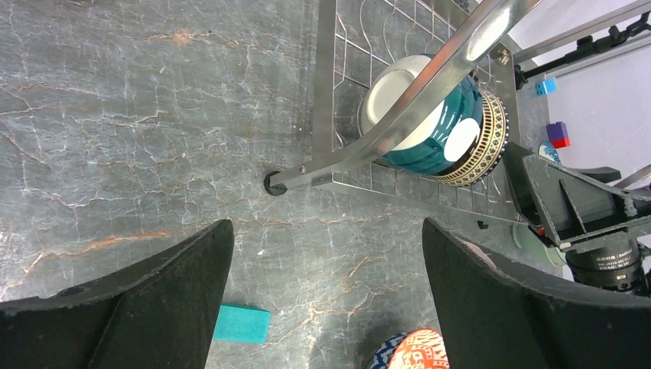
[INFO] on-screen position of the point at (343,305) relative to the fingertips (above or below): below
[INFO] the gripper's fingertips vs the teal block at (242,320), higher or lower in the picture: higher
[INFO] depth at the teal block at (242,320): 10 inches
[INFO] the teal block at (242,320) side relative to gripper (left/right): left
